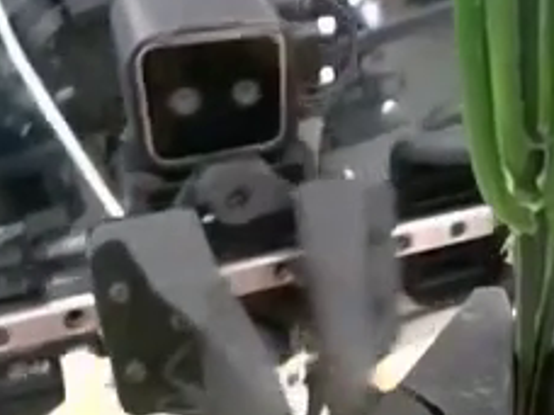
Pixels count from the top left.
**Given the surface at (550,86) and the surface at (482,241), return the one closer to the camera.
1: the surface at (482,241)
2: the surface at (550,86)**
2

**The surface at (462,207) is how far from the surface at (49,175)?
1: 1003 mm
2: 498 mm**
1

**Is distance camera to the surface at (185,13) smaller than 120 mm?
1: No
2: Yes**
1

